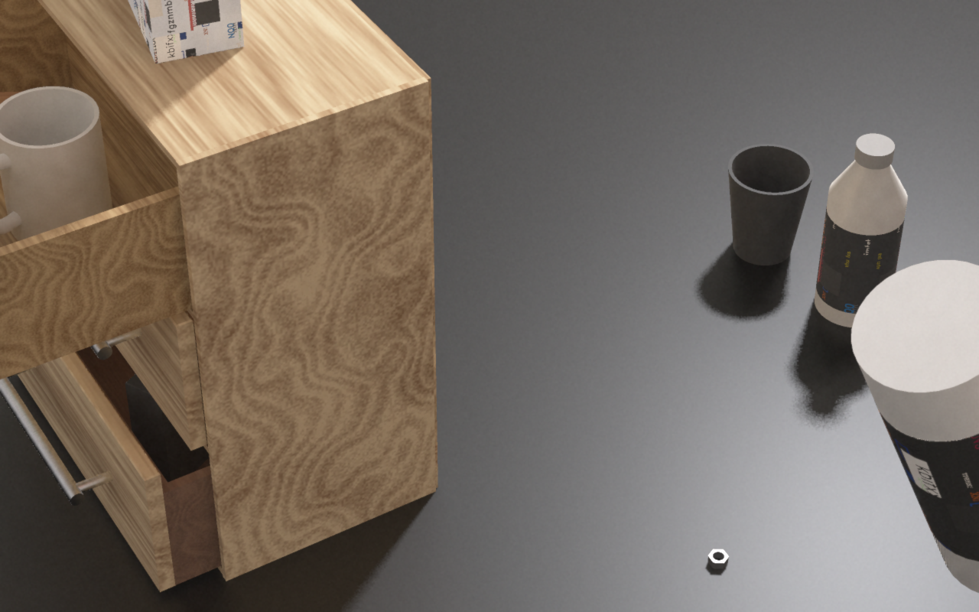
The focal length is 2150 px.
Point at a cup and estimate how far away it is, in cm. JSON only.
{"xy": [767, 200], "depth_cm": 176.7}
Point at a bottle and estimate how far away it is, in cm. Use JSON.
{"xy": [860, 230], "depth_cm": 169.8}
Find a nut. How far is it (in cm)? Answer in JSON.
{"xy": [719, 555], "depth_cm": 156.6}
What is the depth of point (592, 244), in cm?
184.5
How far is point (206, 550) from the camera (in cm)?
153.5
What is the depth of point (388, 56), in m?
1.399
